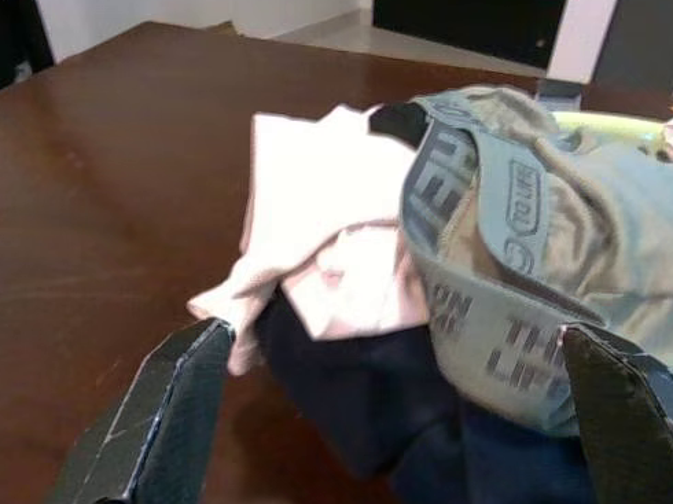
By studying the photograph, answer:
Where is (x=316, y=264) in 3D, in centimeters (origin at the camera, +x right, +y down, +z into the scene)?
(-0.7, 0.5, 20.9)

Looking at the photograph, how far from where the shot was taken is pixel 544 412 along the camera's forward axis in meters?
0.150

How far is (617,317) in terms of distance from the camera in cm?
17.7

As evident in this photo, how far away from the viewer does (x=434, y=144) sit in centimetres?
21.7

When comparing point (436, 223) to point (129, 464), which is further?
point (436, 223)

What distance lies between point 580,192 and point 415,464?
4.66 inches

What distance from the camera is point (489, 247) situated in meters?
0.185

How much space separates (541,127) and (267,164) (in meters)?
0.129

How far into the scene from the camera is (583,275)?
186mm

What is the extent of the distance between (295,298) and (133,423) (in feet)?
0.424

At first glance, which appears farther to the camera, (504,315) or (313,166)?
(313,166)

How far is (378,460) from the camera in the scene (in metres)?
0.194

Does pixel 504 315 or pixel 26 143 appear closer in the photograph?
pixel 504 315

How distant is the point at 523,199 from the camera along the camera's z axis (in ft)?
0.668

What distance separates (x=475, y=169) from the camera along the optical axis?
8.43 inches

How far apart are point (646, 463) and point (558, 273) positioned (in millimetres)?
113

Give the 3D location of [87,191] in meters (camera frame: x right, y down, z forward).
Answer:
(-0.203, -0.049, 0.471)

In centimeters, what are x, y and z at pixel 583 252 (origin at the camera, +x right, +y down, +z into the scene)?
(8.4, 0.0, 18.8)

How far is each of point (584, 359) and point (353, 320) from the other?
0.095 meters

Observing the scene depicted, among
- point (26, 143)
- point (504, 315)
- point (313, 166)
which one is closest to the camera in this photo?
point (504, 315)

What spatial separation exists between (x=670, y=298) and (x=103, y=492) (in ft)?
0.576

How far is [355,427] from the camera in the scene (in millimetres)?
198

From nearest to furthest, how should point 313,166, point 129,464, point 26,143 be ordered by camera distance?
point 129,464
point 313,166
point 26,143
